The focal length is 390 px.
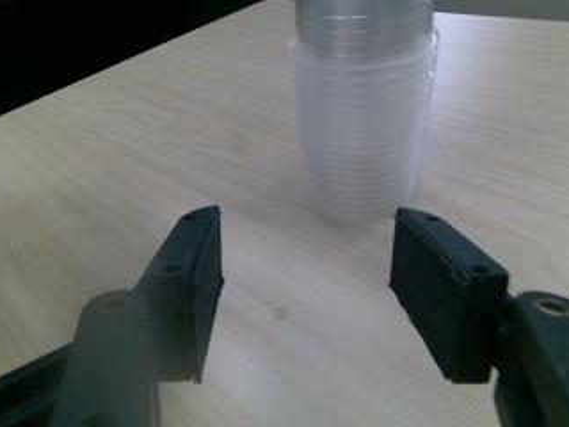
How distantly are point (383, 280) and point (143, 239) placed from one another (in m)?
0.144

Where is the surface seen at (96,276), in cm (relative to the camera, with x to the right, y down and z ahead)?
(-10.7, 3.6, 21.7)

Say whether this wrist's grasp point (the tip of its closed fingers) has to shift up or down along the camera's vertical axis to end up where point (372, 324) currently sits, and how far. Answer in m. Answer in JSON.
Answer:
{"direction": "down", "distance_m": 0.044}

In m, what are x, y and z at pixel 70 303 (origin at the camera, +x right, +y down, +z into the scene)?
(-0.116, 0.049, 0.205)

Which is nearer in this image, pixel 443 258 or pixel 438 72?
pixel 443 258

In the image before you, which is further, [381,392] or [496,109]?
[496,109]

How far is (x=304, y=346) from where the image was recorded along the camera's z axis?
0.567ft

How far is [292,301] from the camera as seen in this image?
0.191 metres

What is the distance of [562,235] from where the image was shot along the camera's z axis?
0.202 meters

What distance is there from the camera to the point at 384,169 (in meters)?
0.203

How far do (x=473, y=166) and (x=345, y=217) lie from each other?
9.7cm

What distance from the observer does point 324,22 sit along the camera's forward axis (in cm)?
16.7

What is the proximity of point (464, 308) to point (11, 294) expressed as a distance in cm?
23.9

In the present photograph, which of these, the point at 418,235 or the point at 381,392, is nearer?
the point at 418,235

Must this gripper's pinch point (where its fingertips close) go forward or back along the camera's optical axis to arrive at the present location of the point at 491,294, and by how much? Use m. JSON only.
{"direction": "back", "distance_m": 0.042}

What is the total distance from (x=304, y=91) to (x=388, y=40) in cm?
4.8

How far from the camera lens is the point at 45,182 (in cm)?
29.8

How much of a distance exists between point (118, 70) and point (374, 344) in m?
0.447

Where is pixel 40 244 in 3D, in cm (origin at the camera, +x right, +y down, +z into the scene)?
(-15.8, 2.0, 24.4)

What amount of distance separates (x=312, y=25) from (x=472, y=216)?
13.5 centimetres

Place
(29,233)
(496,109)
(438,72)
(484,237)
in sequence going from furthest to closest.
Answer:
(438,72) → (496,109) → (29,233) → (484,237)

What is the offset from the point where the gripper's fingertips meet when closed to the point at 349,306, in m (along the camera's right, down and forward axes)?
(0.025, 0.038, 0.073)

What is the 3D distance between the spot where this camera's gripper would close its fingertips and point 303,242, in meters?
0.107

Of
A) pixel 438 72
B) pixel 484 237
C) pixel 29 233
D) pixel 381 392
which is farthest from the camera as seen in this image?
pixel 438 72

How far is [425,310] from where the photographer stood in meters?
0.085

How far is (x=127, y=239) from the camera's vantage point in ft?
0.781

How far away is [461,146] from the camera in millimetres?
270
